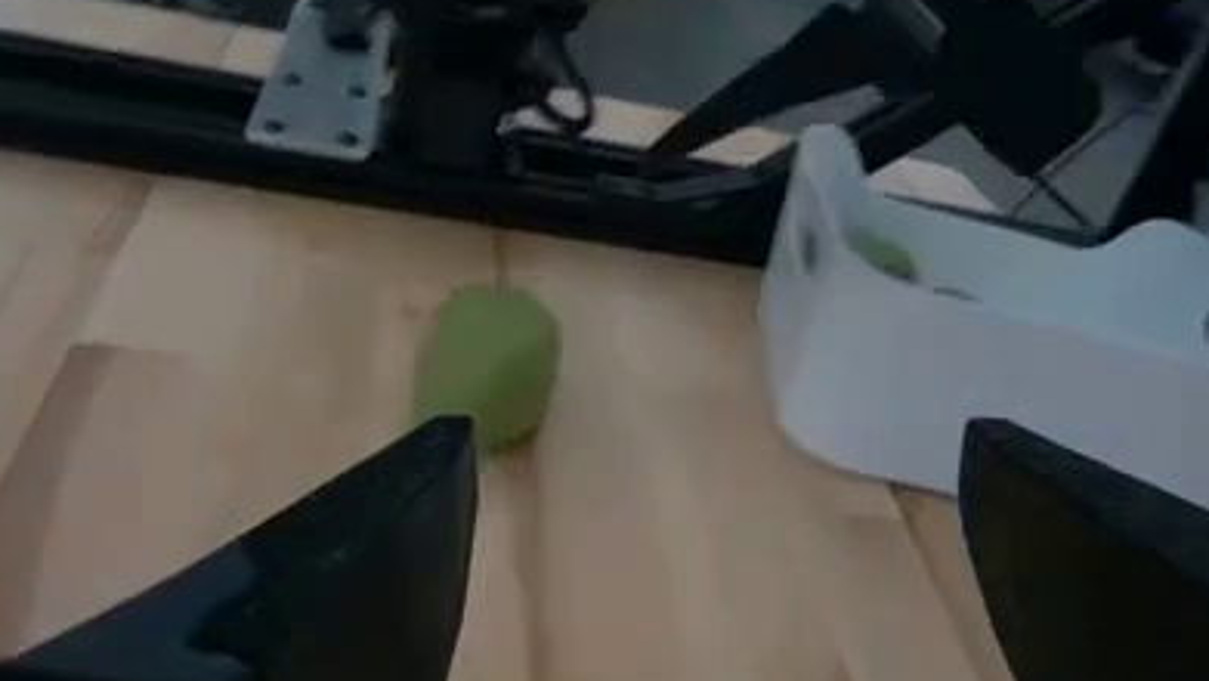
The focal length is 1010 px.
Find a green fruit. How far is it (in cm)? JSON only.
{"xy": [490, 360], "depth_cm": 30.8}
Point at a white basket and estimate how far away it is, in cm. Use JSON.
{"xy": [1052, 335], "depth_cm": 32.3}
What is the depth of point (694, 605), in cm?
29.0
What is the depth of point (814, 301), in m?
0.352
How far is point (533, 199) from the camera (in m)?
0.444
